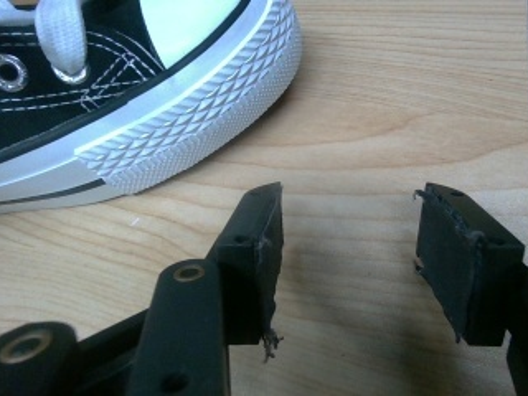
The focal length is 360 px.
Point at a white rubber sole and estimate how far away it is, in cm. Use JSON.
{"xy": [142, 144], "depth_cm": 11.5}
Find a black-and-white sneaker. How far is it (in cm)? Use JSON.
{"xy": [119, 84], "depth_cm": 10.8}
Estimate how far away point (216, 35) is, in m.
0.11
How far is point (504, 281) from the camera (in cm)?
6.7
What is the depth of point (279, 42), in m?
0.12
